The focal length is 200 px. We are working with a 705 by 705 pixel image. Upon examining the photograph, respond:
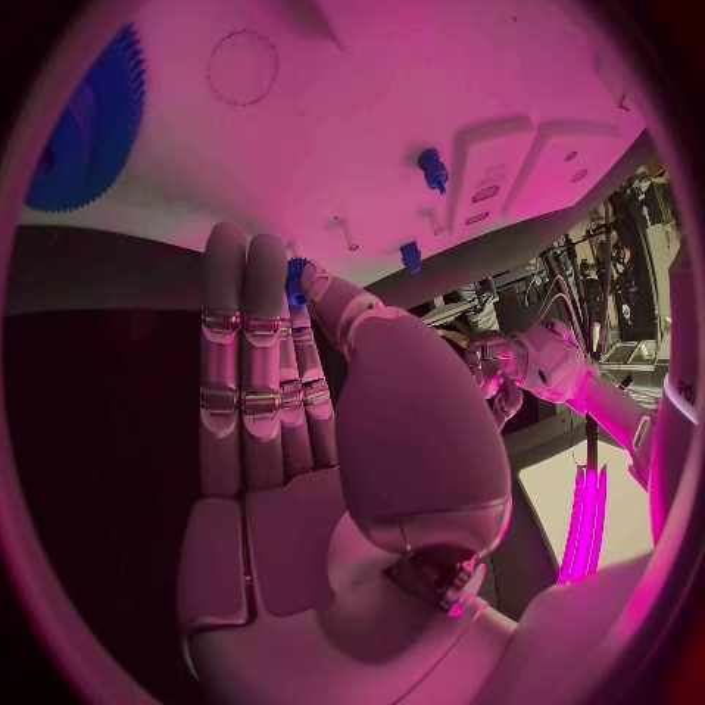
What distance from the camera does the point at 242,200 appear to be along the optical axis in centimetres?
8.3

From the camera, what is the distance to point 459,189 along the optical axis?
113mm

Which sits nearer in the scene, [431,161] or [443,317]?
[431,161]

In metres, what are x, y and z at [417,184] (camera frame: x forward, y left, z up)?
(0.112, -0.045, 0.091)

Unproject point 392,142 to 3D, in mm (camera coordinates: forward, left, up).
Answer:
(78, -21, 86)

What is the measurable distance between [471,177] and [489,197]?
4.2 centimetres

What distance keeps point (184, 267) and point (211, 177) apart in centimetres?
7.7

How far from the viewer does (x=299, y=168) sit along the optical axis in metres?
0.080

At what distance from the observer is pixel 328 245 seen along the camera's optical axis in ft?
0.511

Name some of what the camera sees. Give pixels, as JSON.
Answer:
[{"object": "large blue gear", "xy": [91, 122]}]

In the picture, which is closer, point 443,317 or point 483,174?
point 483,174

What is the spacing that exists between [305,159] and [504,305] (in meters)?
1.479

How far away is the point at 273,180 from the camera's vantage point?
0.080m

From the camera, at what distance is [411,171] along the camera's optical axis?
0.100 meters

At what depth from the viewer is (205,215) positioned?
78mm

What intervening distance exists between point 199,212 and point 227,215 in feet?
0.053

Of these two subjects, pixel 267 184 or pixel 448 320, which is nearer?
pixel 267 184

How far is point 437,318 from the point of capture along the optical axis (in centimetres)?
147.9
